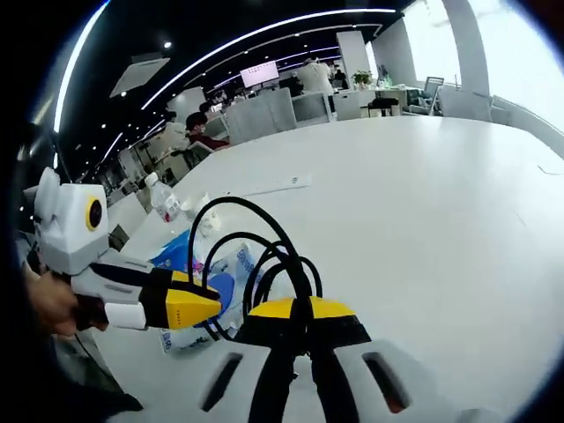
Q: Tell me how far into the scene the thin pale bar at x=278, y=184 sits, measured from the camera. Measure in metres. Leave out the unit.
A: 0.486
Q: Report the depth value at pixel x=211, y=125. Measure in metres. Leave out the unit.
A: 2.621
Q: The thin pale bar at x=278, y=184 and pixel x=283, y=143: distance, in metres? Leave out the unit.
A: 0.382
